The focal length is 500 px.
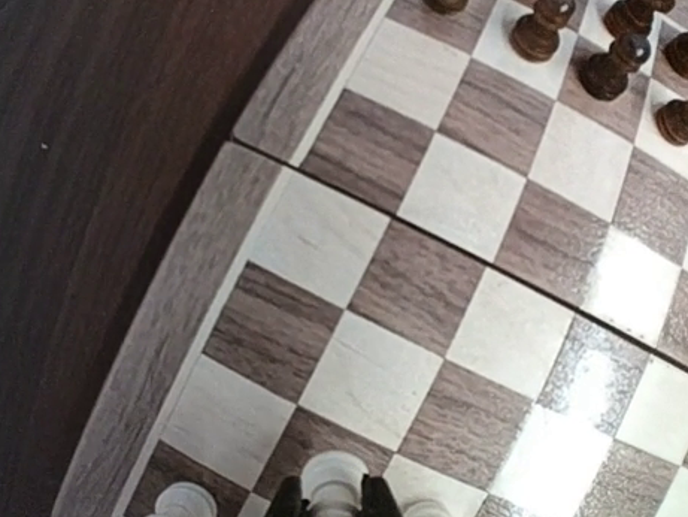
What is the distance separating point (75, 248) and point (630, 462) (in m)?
0.202

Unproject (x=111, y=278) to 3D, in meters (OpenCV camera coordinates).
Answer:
(-0.082, 0.008, 0.165)

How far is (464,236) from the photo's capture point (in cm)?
14.0

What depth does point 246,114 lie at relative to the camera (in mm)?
144

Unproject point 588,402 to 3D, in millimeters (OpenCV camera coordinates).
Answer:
(73, 43, 134)

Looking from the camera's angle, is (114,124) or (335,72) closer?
(335,72)

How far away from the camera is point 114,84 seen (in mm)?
174

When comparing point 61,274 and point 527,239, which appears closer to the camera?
point 527,239

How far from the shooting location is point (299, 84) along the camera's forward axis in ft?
0.477

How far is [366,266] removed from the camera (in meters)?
0.139

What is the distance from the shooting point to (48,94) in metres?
0.173

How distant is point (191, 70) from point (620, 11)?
6.17 inches

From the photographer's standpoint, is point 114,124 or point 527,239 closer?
point 527,239

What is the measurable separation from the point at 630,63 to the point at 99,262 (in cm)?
18.6

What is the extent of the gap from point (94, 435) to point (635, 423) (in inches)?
6.50

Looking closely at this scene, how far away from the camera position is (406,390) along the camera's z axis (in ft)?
0.443

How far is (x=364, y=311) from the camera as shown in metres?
0.138

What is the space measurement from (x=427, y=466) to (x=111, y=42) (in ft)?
0.631

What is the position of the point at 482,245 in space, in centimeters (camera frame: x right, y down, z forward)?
(4.0, -0.3, 14.0)

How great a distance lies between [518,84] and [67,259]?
167 mm

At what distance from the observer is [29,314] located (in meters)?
0.163
